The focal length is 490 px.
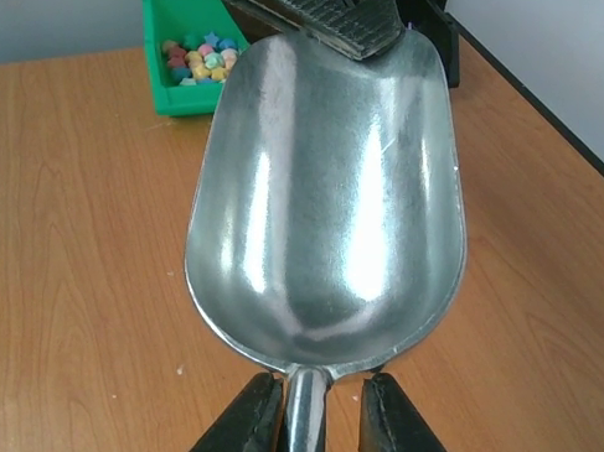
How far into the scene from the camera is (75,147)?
0.525 m

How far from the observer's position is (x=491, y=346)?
1.328 feet

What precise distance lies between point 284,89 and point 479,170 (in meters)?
0.452

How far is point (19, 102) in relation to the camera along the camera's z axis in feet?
1.853

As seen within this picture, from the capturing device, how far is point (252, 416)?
0.074 m

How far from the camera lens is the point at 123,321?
15.85 inches

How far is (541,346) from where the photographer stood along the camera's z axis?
1.335ft

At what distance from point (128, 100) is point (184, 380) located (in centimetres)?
35.5

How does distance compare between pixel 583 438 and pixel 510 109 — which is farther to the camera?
pixel 510 109

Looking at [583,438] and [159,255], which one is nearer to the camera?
[583,438]

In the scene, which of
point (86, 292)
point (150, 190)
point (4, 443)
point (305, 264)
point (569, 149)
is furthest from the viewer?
point (569, 149)

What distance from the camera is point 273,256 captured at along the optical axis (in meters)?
0.114

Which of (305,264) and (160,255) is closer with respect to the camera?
(305,264)

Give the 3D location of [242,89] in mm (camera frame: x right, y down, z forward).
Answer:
(-16, -37, 133)

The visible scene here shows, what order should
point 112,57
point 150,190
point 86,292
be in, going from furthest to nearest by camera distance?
point 112,57 → point 150,190 → point 86,292

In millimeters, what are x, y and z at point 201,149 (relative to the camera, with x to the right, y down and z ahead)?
(-109, -84, 536)

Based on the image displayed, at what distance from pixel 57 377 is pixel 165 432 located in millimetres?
96

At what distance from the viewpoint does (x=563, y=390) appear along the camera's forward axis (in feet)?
1.254

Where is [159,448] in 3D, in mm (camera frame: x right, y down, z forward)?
(-100, 157, 343)

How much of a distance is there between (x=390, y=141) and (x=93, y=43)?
0.674 m

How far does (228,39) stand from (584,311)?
53.0cm

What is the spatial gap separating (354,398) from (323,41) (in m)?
0.294

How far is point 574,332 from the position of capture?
0.416 metres
